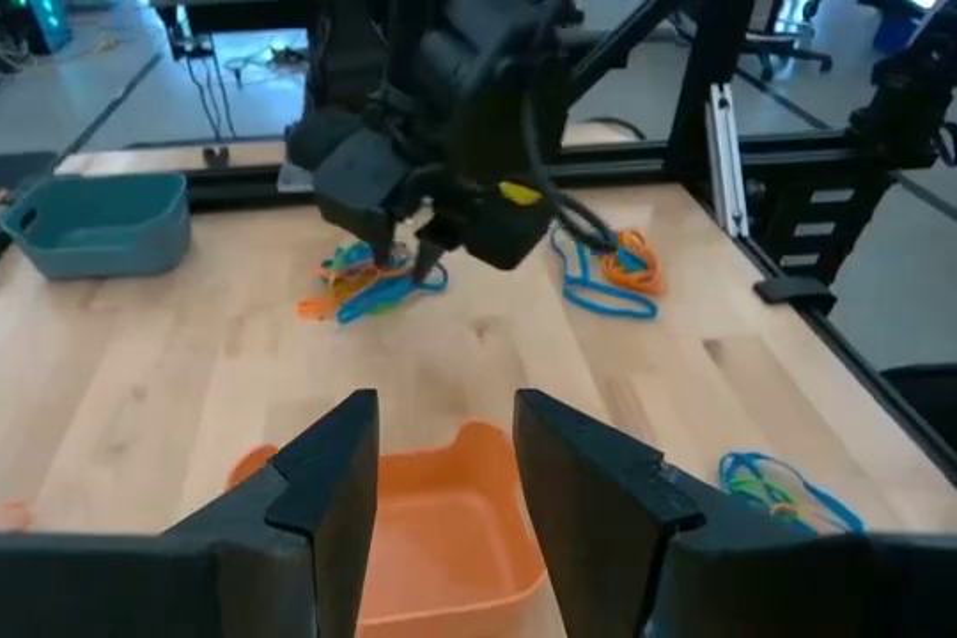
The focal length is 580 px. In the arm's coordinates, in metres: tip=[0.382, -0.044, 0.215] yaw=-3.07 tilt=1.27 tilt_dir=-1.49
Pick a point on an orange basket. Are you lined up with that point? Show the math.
Orange basket: pixel (456, 567)
Going straight down, the gripper lands: below the image
Gap right in the image ≈ 0.013 m
Gap up in the image ≈ 0.091 m
Image right, in the arm's axes = (cos(yaw), sin(yaw)) = (cos(-3.07), sin(-3.07)) = (-0.997, -0.072)
Image up, in the arm's axes = (-sin(yaw), cos(yaw)) = (0.072, -0.997)
Move = gap right × image right + gap up × image up = 0.013 × (-0.997, -0.072) + 0.091 × (0.072, -0.997) = (-0.006, -0.092) m
Target = tip + move = (0.382, -0.044) + (-0.006, -0.092) = (0.376, -0.136) m
Distance to move = √((-0.006)² + (-0.092)²) = 0.092 m
Lined up (within 0.02 m)? 0.092 ≥ 0.02, so no
